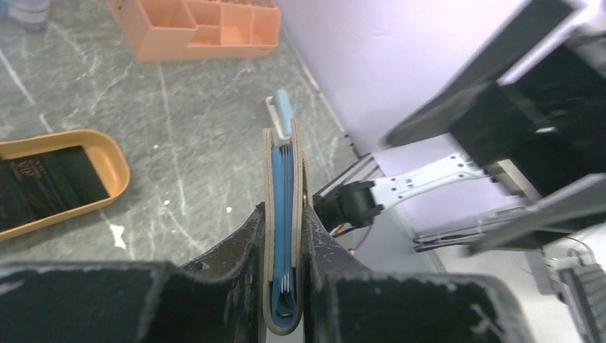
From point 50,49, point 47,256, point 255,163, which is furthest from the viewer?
point 255,163

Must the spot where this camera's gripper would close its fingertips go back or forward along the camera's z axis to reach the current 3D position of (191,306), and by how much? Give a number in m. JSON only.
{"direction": "back", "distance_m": 0.107}

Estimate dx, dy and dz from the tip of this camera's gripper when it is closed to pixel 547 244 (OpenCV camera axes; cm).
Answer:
(15.8, 2.6, 3.9)

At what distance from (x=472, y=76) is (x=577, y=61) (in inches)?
2.44

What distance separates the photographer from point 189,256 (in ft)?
1.563

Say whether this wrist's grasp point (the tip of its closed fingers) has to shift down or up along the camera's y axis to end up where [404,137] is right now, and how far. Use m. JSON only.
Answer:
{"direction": "up", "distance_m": 0.039}

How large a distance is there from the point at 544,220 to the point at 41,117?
548 millimetres

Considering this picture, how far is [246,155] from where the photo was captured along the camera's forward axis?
614 millimetres

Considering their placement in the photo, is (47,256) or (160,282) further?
(47,256)

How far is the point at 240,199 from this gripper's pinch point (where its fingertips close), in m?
0.434

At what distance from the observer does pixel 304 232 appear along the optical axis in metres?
0.110

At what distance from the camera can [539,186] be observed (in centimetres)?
19.8

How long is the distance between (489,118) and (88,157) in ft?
1.567

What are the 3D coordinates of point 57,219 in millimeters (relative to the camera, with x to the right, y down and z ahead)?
(-297, 56, 371)

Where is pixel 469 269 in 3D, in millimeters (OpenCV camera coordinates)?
(466, 267, 849)

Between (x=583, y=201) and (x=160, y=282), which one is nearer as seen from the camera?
(x=160, y=282)

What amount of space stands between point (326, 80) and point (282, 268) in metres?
0.844

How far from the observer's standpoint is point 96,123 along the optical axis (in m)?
0.455

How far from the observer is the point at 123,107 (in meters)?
0.490

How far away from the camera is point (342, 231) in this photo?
672 mm

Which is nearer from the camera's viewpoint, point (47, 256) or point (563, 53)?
point (563, 53)

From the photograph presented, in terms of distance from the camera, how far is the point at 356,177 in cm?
82.4

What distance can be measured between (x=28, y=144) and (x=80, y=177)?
0.066 meters

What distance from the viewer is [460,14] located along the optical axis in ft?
2.112

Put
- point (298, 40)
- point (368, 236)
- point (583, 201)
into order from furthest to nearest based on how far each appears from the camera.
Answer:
point (298, 40) → point (368, 236) → point (583, 201)

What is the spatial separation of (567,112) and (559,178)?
4.1 cm

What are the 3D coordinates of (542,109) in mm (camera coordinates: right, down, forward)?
(146, -39, 185)
